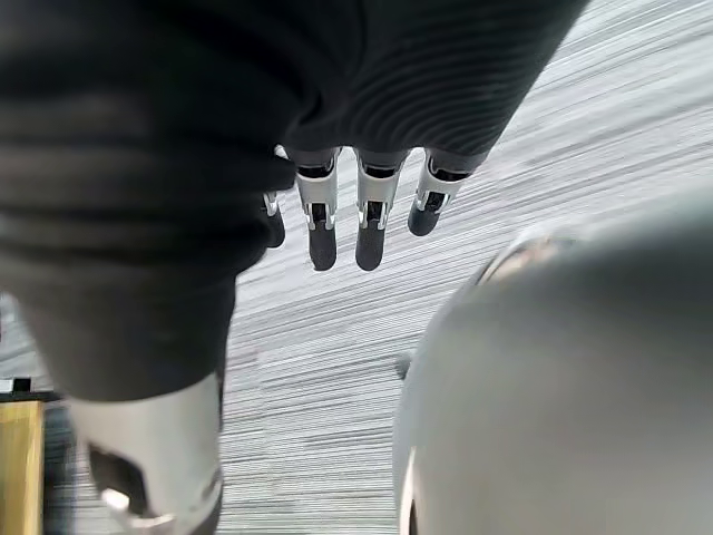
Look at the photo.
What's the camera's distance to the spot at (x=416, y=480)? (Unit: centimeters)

14.1cm or so.

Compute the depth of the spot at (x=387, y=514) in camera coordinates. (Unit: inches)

That's 21.5in.

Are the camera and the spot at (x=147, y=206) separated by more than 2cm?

Yes.

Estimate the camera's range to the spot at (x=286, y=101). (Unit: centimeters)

The depth is 4.7cm.

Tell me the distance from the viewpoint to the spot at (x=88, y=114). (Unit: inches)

Approximately 1.4in.

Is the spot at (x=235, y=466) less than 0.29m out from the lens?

No.

